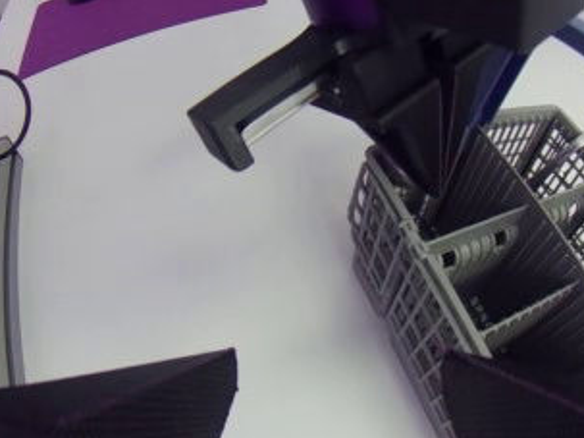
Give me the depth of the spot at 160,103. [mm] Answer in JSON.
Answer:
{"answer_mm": 427}
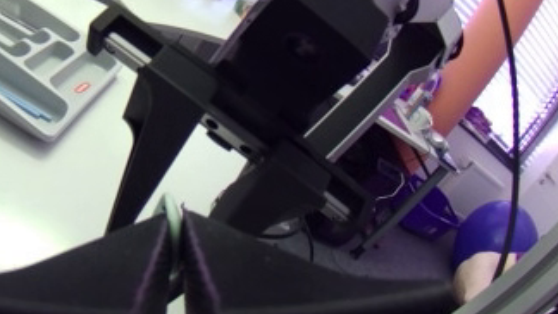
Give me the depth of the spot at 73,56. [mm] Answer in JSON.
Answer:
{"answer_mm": 573}
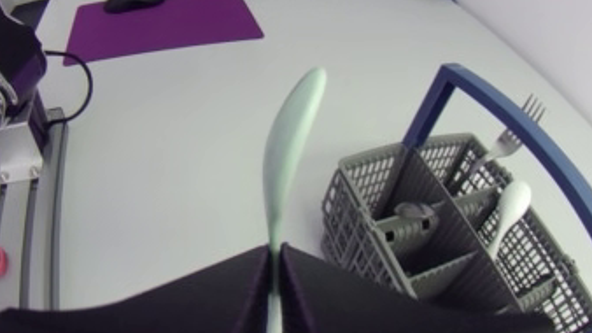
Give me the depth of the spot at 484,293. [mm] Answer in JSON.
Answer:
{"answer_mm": 268}
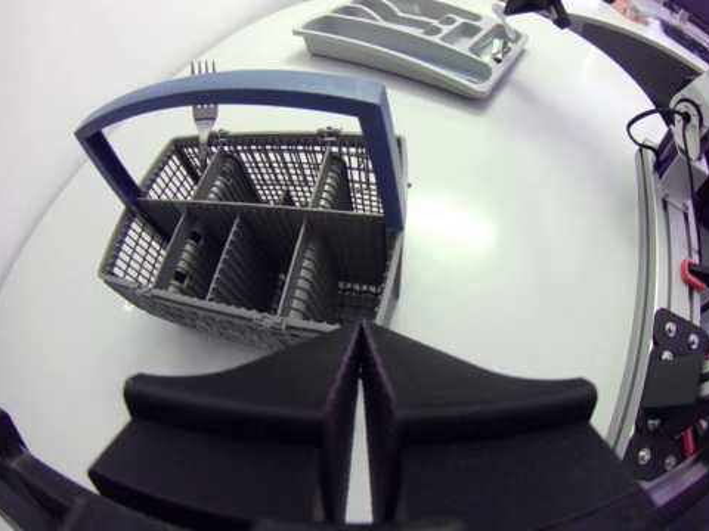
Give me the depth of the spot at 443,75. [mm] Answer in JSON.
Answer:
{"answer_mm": 395}
